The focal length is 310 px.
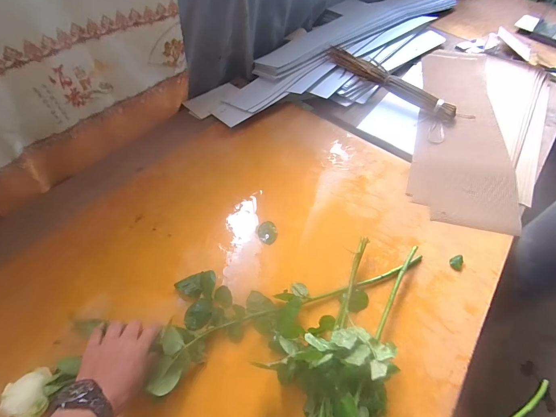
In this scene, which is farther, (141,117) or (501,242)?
(141,117)

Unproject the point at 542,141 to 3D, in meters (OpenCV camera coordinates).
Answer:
(0.772, -0.196, 0.829)

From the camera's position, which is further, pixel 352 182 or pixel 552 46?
pixel 552 46

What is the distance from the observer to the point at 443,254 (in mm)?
656

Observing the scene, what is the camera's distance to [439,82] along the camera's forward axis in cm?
98.3

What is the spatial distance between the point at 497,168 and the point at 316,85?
547 mm

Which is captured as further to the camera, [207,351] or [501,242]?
[501,242]

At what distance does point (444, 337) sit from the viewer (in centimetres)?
56.0

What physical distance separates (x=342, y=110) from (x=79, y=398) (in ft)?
2.76

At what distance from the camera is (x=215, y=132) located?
0.86m

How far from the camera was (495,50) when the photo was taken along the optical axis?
1034mm

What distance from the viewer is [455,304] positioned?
59.4 cm

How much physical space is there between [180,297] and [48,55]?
51.2 cm

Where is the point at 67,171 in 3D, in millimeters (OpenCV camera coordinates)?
(-480, -87, 762)

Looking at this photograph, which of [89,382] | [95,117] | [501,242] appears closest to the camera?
[89,382]

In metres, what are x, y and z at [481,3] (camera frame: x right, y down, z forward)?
(0.982, -0.985, 1.370)

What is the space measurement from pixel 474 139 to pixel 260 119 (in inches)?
23.69

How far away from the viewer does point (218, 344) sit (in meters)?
0.55

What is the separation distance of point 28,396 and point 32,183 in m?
0.43

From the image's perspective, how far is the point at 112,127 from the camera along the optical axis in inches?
31.03

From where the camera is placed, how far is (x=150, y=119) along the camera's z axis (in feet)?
2.82

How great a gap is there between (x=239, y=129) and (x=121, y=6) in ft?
1.18

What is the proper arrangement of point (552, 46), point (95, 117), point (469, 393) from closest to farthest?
1. point (95, 117)
2. point (552, 46)
3. point (469, 393)
